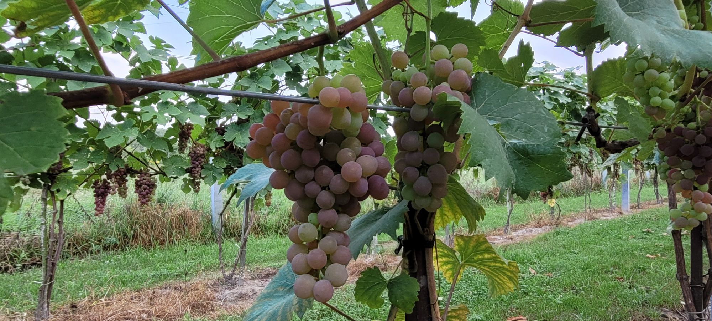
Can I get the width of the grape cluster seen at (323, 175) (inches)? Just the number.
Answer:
4.8
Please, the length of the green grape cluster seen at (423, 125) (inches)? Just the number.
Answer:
6.2
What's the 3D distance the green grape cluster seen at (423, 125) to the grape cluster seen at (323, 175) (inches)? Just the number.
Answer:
4.4
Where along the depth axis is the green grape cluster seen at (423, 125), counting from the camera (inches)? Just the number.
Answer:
17.1
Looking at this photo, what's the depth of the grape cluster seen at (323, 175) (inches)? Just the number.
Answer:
15.5
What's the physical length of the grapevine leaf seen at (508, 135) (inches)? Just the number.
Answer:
5.1
